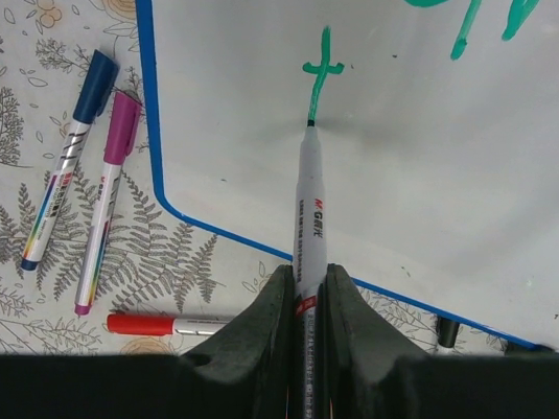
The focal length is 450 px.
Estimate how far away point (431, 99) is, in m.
0.16
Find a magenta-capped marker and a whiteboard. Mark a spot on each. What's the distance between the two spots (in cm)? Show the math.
Magenta-capped marker: at (127, 108), depth ≈ 26.4 cm
Whiteboard: at (534, 116), depth ≈ 15.1 cm
Offset across the image ≈ 18.6 cm
Depth offset = 26.4 - 15.1 = 11.3 cm
Total distance = sqrt(offset across the image^2 + depth offset^2) = sqrt(18.6^2 + 11.3^2) = 21.8 cm
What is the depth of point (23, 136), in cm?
27.3
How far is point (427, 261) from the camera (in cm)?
24.1
